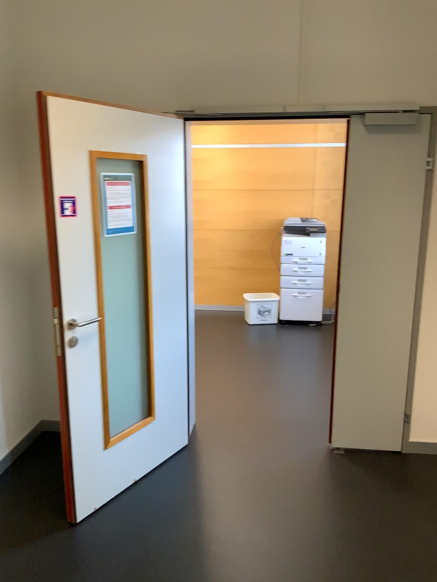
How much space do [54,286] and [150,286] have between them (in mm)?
613

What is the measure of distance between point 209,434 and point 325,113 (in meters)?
2.12

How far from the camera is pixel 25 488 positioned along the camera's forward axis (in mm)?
2660

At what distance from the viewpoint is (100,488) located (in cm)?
251

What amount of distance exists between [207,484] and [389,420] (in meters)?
1.19

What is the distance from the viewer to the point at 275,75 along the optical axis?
2680mm

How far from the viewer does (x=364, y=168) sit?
2713 millimetres

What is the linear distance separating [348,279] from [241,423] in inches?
50.5

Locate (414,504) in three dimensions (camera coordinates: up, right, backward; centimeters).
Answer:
(-114, 102, -251)

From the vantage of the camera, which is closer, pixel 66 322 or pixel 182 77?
pixel 66 322

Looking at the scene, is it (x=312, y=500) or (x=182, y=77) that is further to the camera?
(x=182, y=77)

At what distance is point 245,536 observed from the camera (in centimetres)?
229

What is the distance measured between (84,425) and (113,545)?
56cm

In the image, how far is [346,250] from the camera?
2.83 metres

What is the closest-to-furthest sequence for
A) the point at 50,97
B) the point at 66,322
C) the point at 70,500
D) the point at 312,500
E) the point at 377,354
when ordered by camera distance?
the point at 50,97 → the point at 66,322 → the point at 70,500 → the point at 312,500 → the point at 377,354

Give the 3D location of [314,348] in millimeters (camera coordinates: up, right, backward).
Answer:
(-645, 983, -4949)

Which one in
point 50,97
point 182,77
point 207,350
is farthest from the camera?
point 207,350

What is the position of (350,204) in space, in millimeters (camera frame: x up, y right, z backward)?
(455, 755, -2758)

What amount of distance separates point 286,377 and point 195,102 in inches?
96.6

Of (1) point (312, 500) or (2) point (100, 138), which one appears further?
(1) point (312, 500)

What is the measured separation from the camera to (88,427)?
238cm

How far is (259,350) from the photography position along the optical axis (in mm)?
4914

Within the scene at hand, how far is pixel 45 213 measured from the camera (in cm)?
208
